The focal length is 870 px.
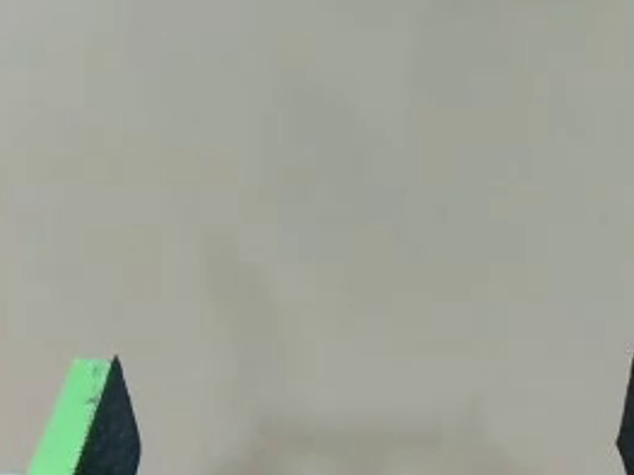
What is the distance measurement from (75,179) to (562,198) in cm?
27.6

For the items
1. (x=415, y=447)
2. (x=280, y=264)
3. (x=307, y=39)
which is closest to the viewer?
(x=415, y=447)

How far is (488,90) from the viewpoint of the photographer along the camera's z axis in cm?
49.7

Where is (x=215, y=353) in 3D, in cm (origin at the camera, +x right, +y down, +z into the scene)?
(-5.4, 6.2, 46.1)

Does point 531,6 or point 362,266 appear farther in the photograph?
point 531,6

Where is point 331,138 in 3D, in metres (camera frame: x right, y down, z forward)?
(0.008, -0.055, 0.492)

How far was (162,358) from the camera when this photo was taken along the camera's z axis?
461mm

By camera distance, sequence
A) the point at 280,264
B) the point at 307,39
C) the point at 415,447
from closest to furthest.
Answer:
the point at 415,447
the point at 280,264
the point at 307,39

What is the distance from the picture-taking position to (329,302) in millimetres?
467

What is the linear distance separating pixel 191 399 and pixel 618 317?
0.232m

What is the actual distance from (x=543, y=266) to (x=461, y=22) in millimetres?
155

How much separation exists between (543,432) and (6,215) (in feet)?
1.050

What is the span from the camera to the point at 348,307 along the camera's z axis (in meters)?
0.465

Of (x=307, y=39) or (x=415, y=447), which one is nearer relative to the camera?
(x=415, y=447)

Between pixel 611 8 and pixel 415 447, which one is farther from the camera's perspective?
pixel 611 8

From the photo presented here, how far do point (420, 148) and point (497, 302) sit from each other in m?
0.097

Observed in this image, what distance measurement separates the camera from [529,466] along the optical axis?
43.9cm

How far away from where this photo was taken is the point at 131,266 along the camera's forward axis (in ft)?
1.560

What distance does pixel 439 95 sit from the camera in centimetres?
49.7

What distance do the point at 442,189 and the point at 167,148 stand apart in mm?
157

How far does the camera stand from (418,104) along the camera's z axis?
19.52 inches

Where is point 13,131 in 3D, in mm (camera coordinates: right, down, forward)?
(-182, -59, 499)

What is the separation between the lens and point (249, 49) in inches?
20.02
